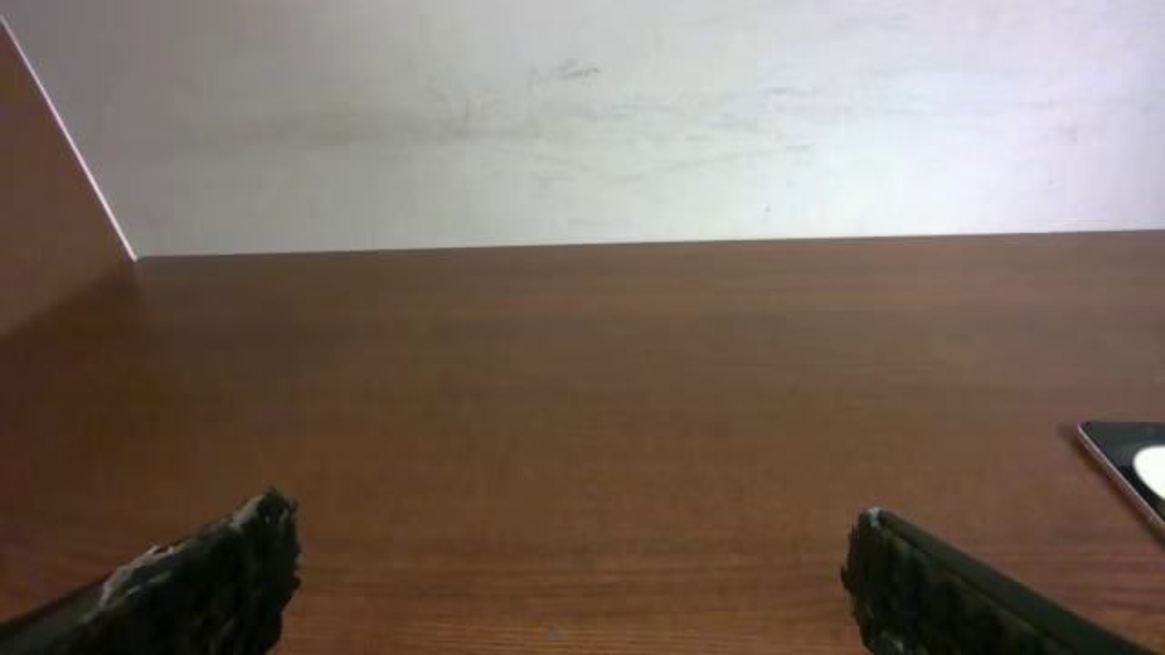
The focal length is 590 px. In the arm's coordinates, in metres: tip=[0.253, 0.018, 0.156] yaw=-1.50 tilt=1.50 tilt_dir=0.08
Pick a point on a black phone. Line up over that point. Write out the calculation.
Black phone: pixel (1122, 444)
Where the gripper would land: below the picture
Gap right in the picture ≈ 0.294 m
Gap up in the picture ≈ 0.191 m
Picture right, in the arm's axes = (cos(yaw), sin(yaw)) = (cos(-1.50), sin(-1.50)) = (0.071, -0.997)
Picture up, in the arm's axes = (-sin(yaw), cos(yaw)) = (0.997, 0.071)
Move = gap right × picture right + gap up × picture up = 0.294 × (0.071, -0.997) + 0.191 × (0.997, 0.071) = (0.211, -0.280) m
Target = tip + move = (0.253, 0.018) + (0.211, -0.280) = (0.464, -0.262) m
Length of the move = √(0.211² + (-0.280)²) = 0.351 m
Lined up before moving (within 0.02 m)? 0.351 ≥ 0.02, so no
